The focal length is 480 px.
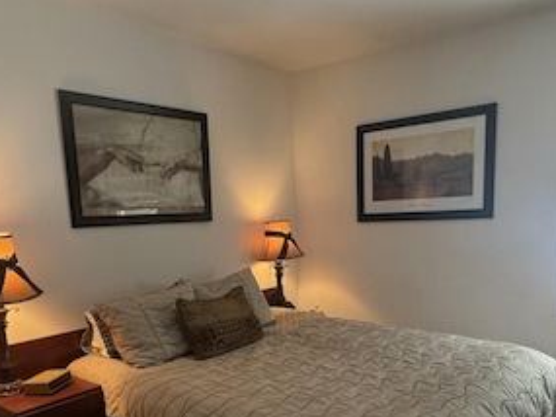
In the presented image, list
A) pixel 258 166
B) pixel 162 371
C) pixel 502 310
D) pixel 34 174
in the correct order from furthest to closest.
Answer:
pixel 258 166 > pixel 502 310 > pixel 34 174 > pixel 162 371

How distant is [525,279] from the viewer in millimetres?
3194

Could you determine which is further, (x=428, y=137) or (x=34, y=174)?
(x=428, y=137)

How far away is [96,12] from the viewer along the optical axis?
10.0 ft

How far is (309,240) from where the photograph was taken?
14.2ft

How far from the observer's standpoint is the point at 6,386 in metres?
2.20

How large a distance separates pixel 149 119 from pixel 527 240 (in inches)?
102

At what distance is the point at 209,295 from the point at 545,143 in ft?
7.64

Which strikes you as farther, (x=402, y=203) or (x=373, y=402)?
(x=402, y=203)

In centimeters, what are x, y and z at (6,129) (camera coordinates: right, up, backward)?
(-139, 37, -265)

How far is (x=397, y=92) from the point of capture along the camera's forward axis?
3828mm

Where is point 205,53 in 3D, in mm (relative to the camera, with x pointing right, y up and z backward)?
(-497, 1022, -3666)

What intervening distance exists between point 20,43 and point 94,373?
68.8 inches

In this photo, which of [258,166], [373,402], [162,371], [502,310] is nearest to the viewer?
[373,402]

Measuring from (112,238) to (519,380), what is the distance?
237cm

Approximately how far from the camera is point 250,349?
2.59 m

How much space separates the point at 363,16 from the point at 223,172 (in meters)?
1.38

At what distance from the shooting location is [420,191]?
12.1ft

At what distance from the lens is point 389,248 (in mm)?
3840

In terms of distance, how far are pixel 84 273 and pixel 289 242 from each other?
62.8 inches

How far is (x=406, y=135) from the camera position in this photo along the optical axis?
376 centimetres

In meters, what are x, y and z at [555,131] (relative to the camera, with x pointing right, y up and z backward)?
(1.74, 0.44, -3.16)

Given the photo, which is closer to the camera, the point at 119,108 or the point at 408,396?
the point at 408,396
